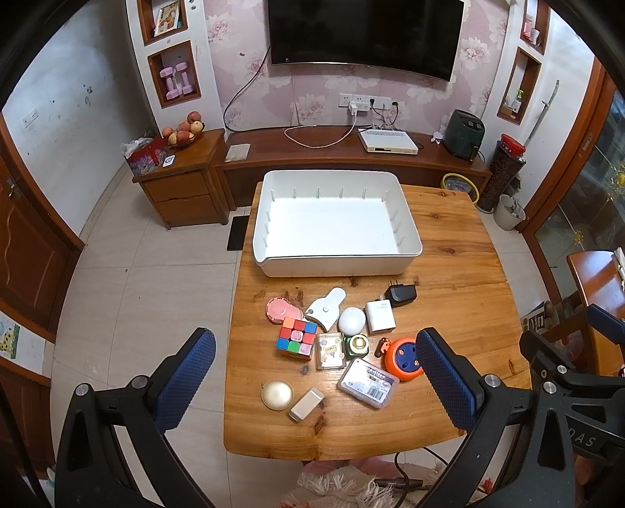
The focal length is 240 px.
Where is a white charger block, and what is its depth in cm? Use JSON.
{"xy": [380, 317], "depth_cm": 39.8}
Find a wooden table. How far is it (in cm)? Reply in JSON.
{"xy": [461, 273], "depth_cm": 47.4}
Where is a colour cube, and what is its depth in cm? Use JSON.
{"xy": [296, 337], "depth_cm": 35.4}
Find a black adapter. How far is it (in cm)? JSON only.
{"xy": [401, 293], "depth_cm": 42.6}
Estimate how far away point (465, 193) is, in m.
0.627
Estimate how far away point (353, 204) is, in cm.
57.3
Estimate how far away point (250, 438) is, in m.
0.306
